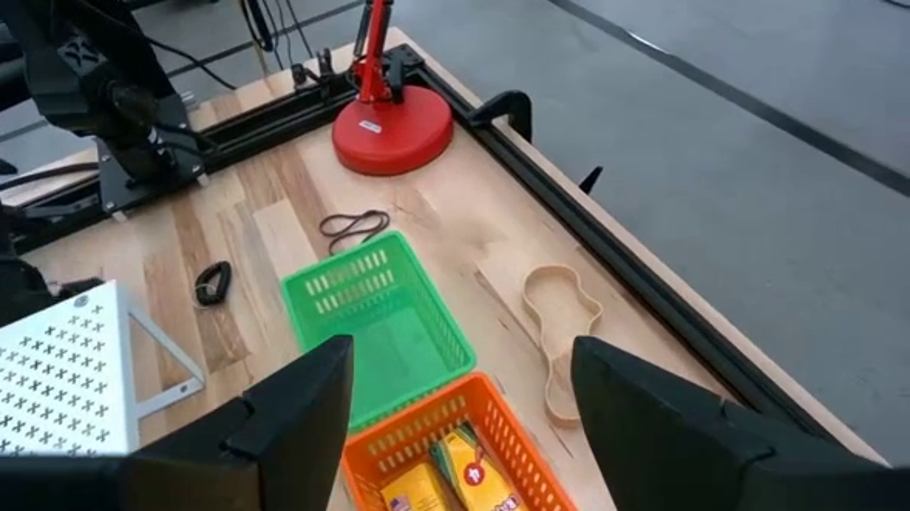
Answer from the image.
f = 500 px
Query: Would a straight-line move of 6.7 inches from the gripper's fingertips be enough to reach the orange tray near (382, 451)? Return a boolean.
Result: False
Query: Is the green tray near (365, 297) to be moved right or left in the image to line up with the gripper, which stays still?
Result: Right
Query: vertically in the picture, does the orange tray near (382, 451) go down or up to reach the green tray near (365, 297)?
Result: Up
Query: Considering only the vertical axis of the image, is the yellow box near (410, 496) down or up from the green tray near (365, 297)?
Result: Down
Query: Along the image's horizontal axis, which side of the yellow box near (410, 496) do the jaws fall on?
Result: Right
